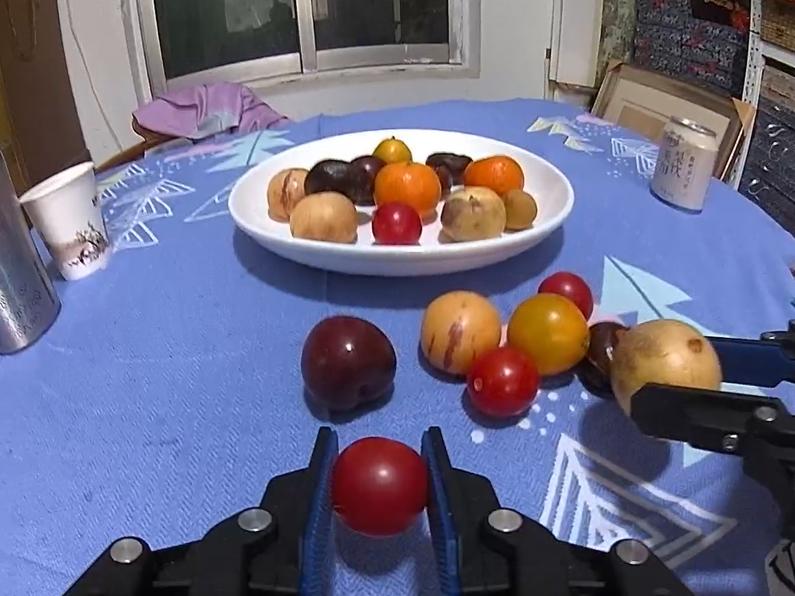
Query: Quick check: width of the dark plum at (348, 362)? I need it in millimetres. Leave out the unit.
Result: 40
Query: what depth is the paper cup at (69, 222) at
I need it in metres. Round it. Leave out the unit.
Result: 0.26
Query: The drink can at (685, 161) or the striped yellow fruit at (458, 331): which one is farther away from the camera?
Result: drink can
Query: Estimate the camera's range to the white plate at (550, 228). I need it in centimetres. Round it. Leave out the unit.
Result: 23
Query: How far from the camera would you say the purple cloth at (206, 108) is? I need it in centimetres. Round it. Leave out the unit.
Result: 94
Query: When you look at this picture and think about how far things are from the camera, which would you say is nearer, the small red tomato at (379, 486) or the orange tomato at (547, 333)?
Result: small red tomato
